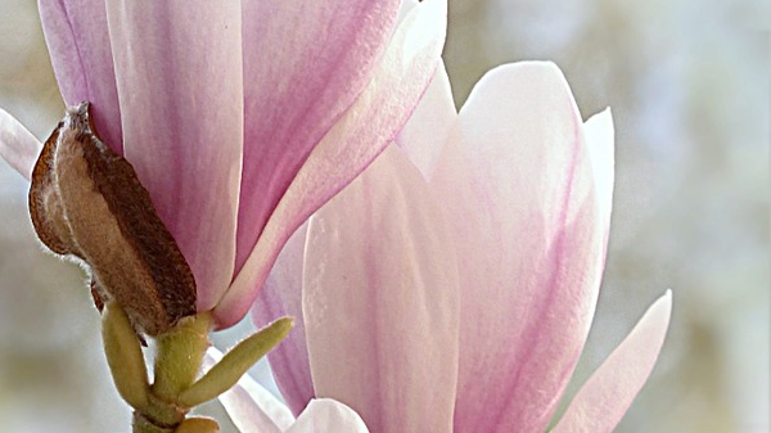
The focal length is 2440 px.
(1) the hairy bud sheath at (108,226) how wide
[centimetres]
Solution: 1.5 centimetres
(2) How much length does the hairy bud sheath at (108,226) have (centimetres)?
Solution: 3.1 centimetres
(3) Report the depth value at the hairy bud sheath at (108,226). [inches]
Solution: 13.2 inches
